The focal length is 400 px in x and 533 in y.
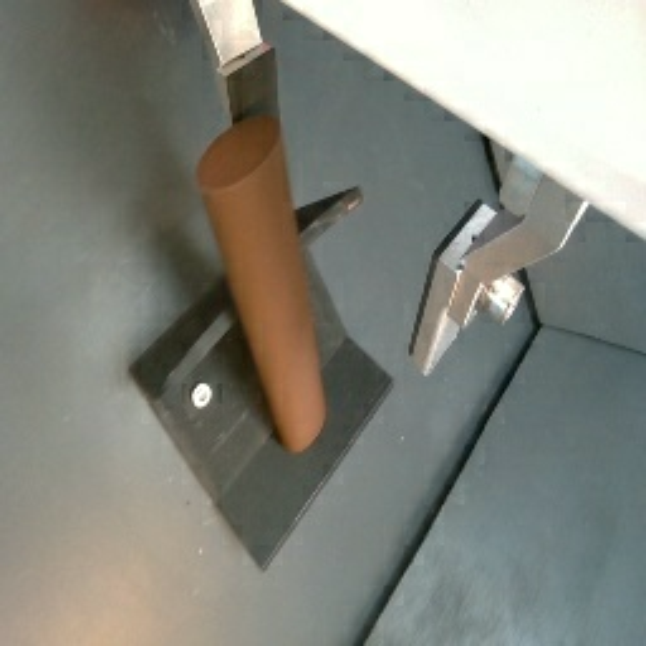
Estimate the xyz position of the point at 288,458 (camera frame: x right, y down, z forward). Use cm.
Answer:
(-1.6, 6.2, 23.9)

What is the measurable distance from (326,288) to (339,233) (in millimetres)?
33

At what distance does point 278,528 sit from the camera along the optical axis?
0.725 ft

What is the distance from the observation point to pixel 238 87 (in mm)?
139

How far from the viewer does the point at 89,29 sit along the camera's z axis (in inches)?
7.64

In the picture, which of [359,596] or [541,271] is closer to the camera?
[359,596]

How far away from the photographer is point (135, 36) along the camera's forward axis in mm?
205

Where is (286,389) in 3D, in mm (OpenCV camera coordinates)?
(-15, 25, 197)

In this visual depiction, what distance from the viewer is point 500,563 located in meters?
0.316

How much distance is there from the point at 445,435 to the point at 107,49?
0.322 metres

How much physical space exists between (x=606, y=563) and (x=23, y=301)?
16.88 inches

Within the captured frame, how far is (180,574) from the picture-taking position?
8.89 inches

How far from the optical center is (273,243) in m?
0.141

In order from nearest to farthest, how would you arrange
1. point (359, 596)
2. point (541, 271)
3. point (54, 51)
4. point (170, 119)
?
1. point (54, 51)
2. point (170, 119)
3. point (359, 596)
4. point (541, 271)

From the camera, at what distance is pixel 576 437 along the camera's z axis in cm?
36.3

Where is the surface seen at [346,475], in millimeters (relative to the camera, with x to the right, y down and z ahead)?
(23, 85, 290)

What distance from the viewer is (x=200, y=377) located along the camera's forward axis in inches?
8.69

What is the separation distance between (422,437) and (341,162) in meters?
0.182

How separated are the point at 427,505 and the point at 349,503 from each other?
88 millimetres

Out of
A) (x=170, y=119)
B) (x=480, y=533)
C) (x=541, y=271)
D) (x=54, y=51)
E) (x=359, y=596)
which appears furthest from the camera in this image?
(x=541, y=271)

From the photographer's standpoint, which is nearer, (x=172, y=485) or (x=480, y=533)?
(x=172, y=485)

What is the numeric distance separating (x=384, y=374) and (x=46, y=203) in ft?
0.665

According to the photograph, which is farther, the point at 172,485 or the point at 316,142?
the point at 316,142
